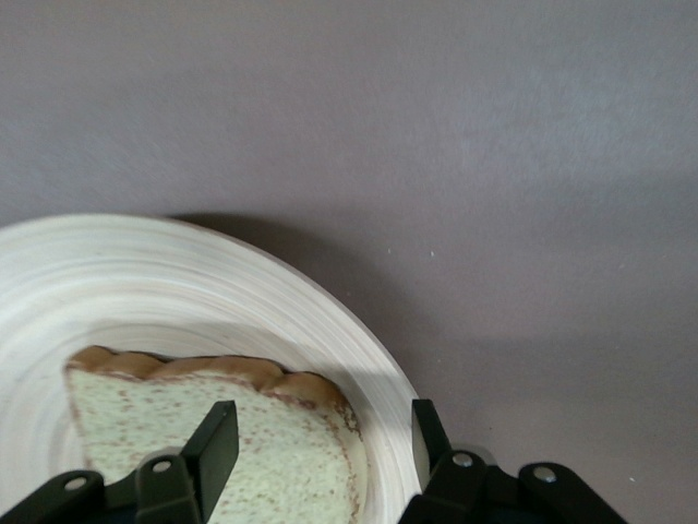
tool tip to the plate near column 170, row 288 along axis (cm):
2.6
the bread offset from the gripper tips along pointing direction (cm):
3.7
L/R of the bread w.r.t. gripper:
left
left or right from the fingertips to the plate:
left
wrist image vertical delta from the gripper's centerline to the plate (cm; use signs: + is down):
-4.6
